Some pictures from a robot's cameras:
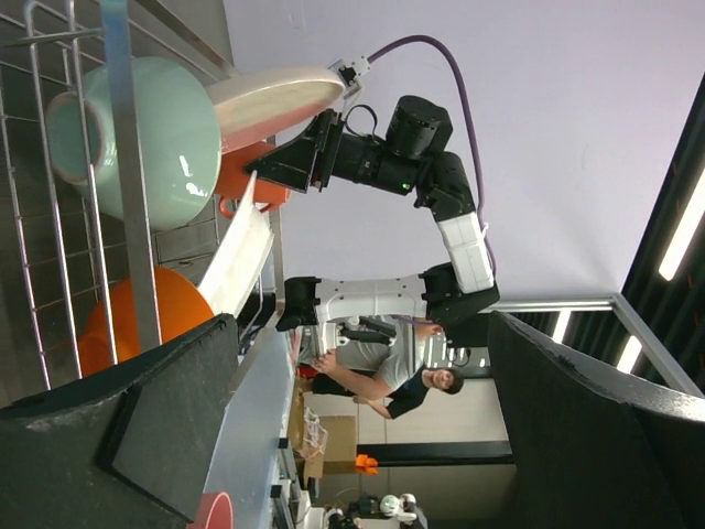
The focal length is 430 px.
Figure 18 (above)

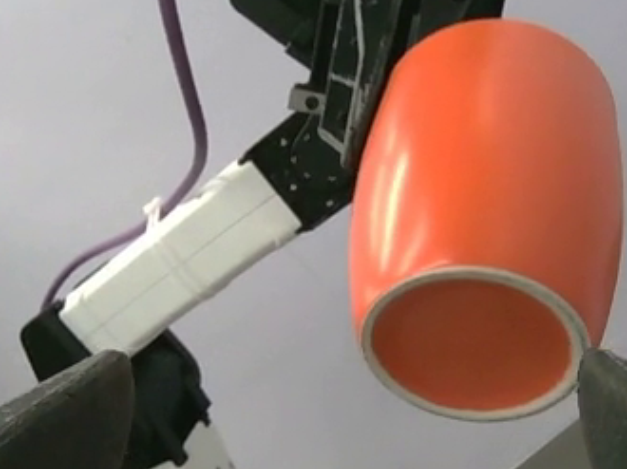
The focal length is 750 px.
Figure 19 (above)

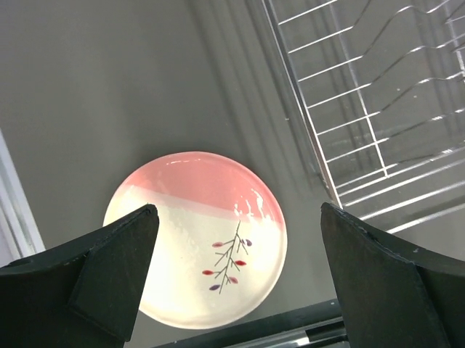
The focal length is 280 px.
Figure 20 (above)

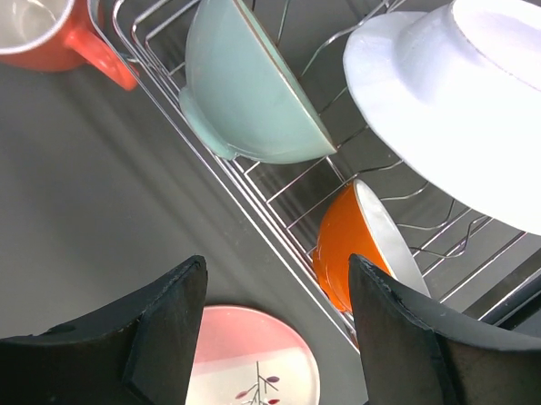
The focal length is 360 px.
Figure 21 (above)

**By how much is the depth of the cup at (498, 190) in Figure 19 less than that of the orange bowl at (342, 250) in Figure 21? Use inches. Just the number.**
1.7

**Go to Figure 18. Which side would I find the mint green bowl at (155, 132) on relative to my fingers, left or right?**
left

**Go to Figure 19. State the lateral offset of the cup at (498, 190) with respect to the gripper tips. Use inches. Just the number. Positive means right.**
+1.3

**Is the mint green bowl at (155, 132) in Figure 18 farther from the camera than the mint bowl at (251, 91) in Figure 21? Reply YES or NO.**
YES

